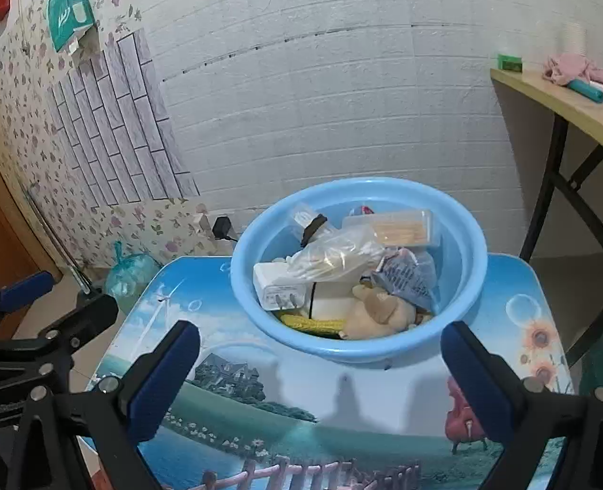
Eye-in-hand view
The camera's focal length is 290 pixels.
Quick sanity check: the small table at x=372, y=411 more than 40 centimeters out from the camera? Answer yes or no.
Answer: no
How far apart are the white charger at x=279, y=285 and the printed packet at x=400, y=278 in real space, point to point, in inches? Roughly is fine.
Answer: The 3D distance between the white charger at x=279, y=285 and the printed packet at x=400, y=278 comes to 4 inches.
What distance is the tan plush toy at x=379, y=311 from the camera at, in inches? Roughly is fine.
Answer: Relative to the camera, the tan plush toy at x=379, y=311 sits at a depth of 8 inches.
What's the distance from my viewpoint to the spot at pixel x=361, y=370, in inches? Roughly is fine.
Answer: The distance between the lens and the spot at pixel x=361, y=370 is 11 inches.
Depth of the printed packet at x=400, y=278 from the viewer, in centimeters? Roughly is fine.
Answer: The z-distance from the camera to the printed packet at x=400, y=278 is 21 centimeters.
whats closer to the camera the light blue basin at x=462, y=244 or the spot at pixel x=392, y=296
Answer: Looking at the light blue basin at x=462, y=244 and the spot at pixel x=392, y=296, the camera sits closer to the spot at pixel x=392, y=296.
